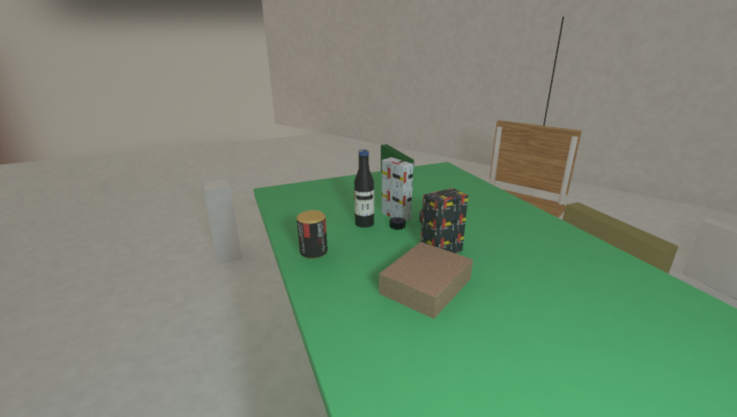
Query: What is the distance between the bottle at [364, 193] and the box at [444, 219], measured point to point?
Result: 10.5 in
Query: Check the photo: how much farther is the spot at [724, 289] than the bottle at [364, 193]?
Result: Just about 36.9 in.
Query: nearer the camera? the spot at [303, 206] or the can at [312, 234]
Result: The can at [312, 234], by the look of it.
